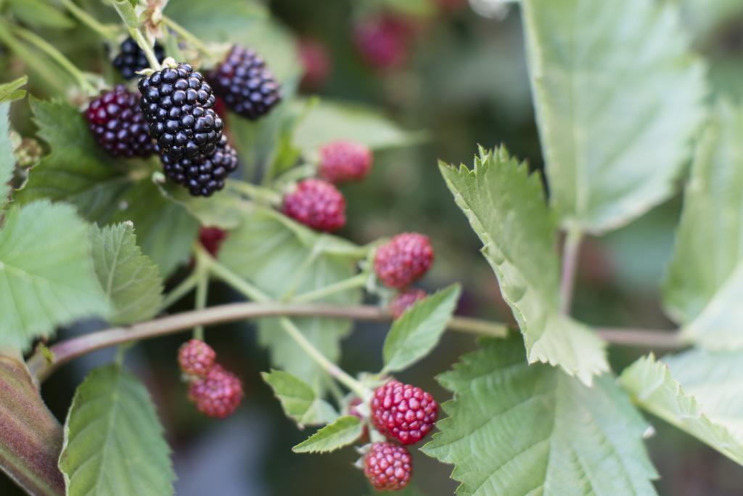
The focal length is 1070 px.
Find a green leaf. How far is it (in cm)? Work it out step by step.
Position in the image: (524, 257)
Endpoints: (480, 150), (587, 382)
Size in pixels = √((587 - 480)² + (382 - 150)²) = 255 px
True size ≈ 6.7 cm
Distance = focal length × true size / size in pixels = 1070 × 6.7 / 255 = 28.1 cm
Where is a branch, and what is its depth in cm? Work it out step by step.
Position in the image: (291, 311)
Endpoints: (28, 360), (675, 333)
Size in pixels = √((675 - 28)² + (360 - 333)²) = 648 px
True size ≈ 17.2 cm
Distance = focal length × true size / size in pixels = 1070 × 17.2 / 648 = 28.4 cm
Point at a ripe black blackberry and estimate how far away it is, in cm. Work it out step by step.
Position in the image: (181, 112)
Endpoints: (160, 70), (200, 155)
Size in pixels = √((200 - 160)² + (155 - 70)²) = 94 px
True size ≈ 2.2 cm
Distance = focal length × true size / size in pixels = 1070 × 2.2 / 94 = 25.0 cm
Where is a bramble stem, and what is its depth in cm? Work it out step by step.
Position in the image: (569, 267)
Endpoints: (564, 313), (575, 226)
Size in pixels = √((575 - 564)² + (313 - 226)²) = 88 px
True size ≈ 2.8 cm
Distance = focal length × true size / size in pixels = 1070 × 2.8 / 88 = 34.0 cm
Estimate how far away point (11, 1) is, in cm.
28.1
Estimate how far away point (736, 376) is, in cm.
30.5
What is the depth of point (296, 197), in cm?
30.8
